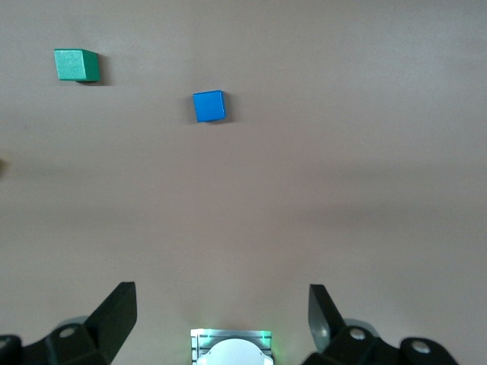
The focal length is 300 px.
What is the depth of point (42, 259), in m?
0.65
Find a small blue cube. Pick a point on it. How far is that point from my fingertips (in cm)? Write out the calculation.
Where the fingertips would meet: pixel (226, 290), depth ≈ 16.4 cm
Small blue cube: pixel (208, 102), depth ≈ 51.4 cm
Ahead = object depth - fingertip depth = 51.4 - 16.4 = 35.0 cm
Right of the fingertips ≈ -5.3 cm
Down from the fingertips ≈ -20.2 cm
Straight-line distance = √(ahead² + right² + down²) = √(35.0² + (-5.3)² + (-20.2)²) = 40.8 cm
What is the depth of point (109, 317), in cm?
12.0
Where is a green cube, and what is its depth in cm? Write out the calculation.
Position in the image: (77, 65)
Edges: (77, 49), (77, 80)
Apparent size = 80 - 49 = 31 px
Actual size ≈ 5.1 cm
Depth = focal length · actual size / apparent size = 300 · 5.1 / 31 = 49.4 cm
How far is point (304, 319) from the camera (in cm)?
70.2
